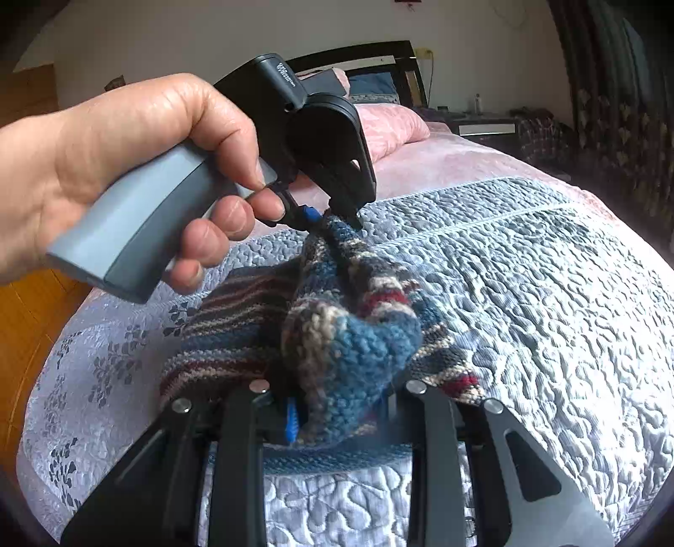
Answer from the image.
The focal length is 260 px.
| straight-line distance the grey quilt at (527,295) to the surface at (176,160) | 12.2 inches |
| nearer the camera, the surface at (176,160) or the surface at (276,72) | The surface at (176,160) |
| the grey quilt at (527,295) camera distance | 8.6 inches |
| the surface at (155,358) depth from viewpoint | 10.7 inches |
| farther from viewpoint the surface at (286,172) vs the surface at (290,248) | The surface at (290,248) |
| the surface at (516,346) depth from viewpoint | 7.2 inches |
